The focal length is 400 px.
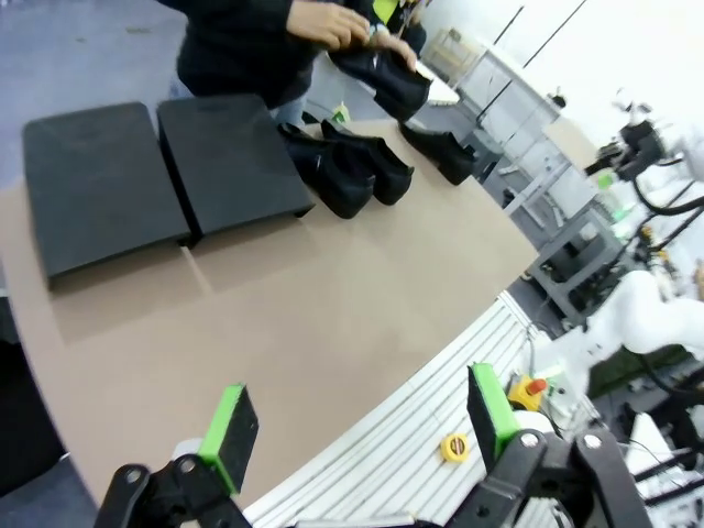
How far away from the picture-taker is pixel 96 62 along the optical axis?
1.92 metres

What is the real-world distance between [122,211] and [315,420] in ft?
1.28

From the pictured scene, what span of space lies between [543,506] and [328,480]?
1.830 ft

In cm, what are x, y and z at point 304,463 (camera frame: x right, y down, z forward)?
(-6.6, 25.3, 48.2)

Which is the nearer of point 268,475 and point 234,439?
point 234,439

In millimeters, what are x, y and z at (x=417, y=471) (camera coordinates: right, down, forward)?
(121, 385, 697)

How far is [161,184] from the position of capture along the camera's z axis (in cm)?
52.4

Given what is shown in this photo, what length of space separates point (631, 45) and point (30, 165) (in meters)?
3.88

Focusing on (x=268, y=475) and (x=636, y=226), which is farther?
(x=636, y=226)

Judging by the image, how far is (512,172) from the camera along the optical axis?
342.4cm

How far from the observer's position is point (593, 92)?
9.270ft

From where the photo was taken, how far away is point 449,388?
849mm

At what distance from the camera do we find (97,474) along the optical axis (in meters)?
0.35

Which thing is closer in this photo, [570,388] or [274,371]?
[274,371]

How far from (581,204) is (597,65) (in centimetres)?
133.2

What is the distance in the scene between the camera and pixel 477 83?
136.19 inches

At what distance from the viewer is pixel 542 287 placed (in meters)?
2.69

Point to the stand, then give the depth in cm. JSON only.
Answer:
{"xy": [100, 182], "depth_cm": 46.6}
